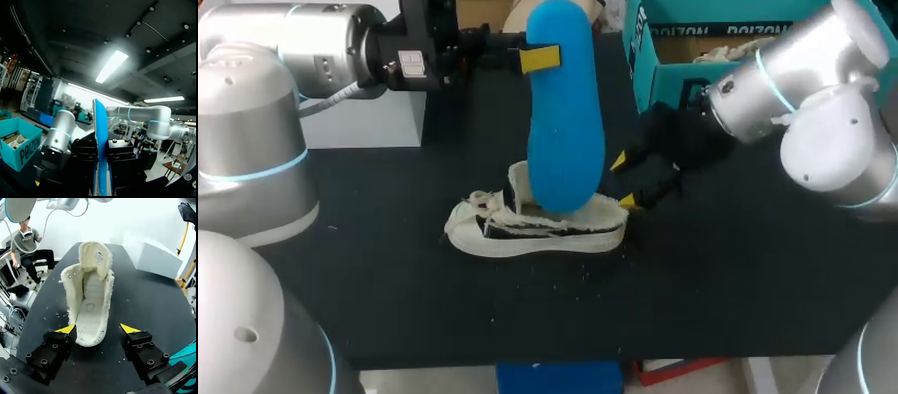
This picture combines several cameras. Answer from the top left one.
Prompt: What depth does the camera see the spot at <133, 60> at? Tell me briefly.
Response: About 7.2 feet from the camera.

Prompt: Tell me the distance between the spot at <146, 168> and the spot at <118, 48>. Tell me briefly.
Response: Close to 10.6 feet.

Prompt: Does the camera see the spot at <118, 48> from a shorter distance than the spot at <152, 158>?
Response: No

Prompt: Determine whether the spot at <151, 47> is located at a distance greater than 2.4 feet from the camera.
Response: Yes

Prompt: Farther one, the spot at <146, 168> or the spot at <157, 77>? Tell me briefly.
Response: The spot at <157, 77>, I'd say.

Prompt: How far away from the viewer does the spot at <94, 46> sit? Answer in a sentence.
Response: That's 7.2 feet.

